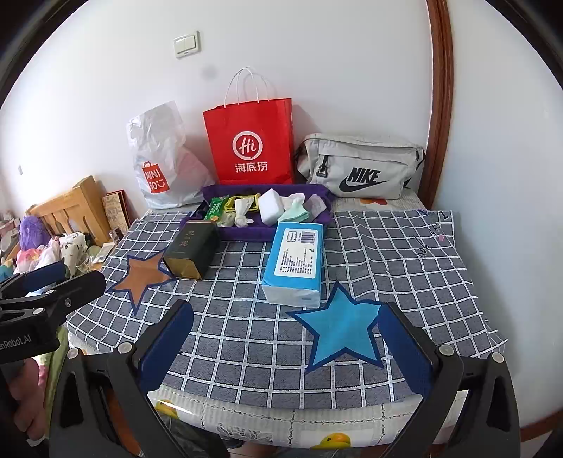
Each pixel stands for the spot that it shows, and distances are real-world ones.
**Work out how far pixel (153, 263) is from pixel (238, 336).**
Just about 28.8cm.

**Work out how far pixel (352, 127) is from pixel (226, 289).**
Just about 59.3cm.

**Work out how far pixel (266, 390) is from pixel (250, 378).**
Just about 2.9cm.

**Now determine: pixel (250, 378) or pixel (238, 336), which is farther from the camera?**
Pixel (238, 336), by depth.

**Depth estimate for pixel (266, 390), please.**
Depth: 24.4cm.

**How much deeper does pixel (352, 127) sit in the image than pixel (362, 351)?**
32.6cm behind.

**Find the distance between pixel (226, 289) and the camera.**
About 38.5cm from the camera.

